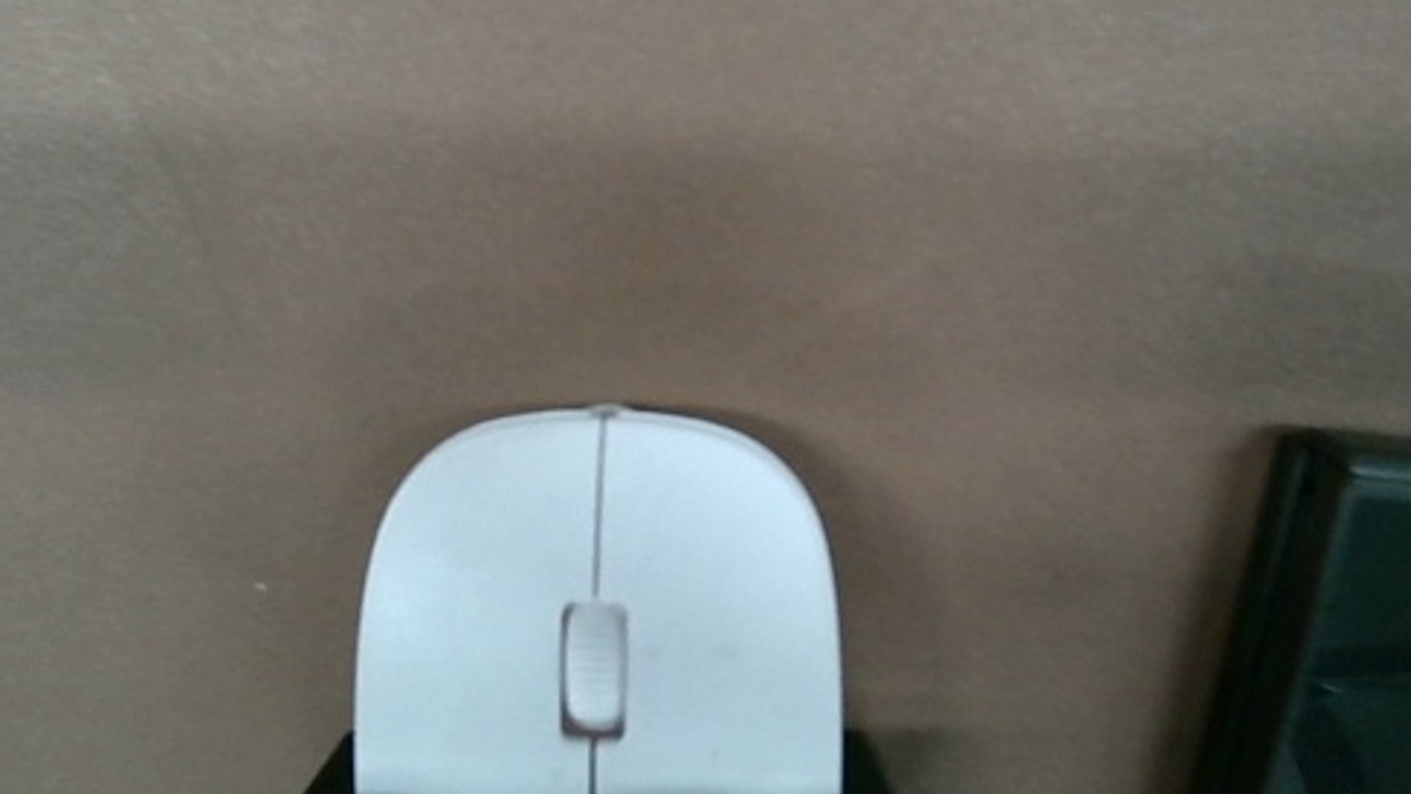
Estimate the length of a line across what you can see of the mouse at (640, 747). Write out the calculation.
Real size ≈ 5.4 cm
Endpoints: (354, 747), (838, 747)
Size in the image = 838 − 354 = 484 px
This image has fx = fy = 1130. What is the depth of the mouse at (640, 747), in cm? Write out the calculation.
Depth = focal length × real size ÷ size in the image = 1130 × 5.4 ÷ 484 = 12.6 cm
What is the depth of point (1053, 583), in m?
0.139
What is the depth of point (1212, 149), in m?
0.126
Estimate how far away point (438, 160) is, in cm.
13.1
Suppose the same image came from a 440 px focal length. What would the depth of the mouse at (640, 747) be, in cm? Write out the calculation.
Depth = focal length × real size ÷ size in the image = 440 × 5.4 ÷ 484 = 4.9 cm
